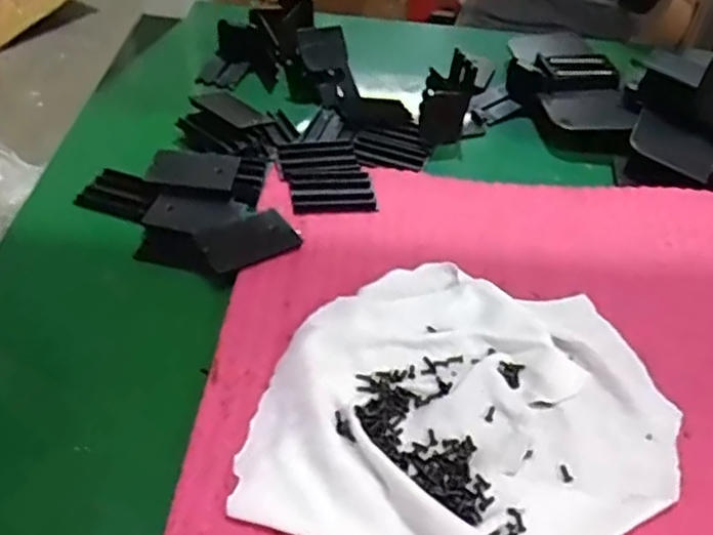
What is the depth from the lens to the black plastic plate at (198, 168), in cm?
43.7
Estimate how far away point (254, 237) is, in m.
0.395
